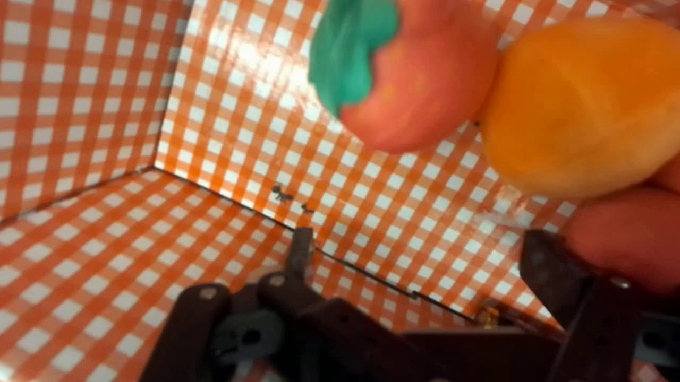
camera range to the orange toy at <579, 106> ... 12.0 cm
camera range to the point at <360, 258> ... 19.6 cm
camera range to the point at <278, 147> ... 19.0 cm
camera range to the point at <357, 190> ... 18.9 cm
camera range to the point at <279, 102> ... 18.5 cm
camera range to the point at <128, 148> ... 18.5 cm
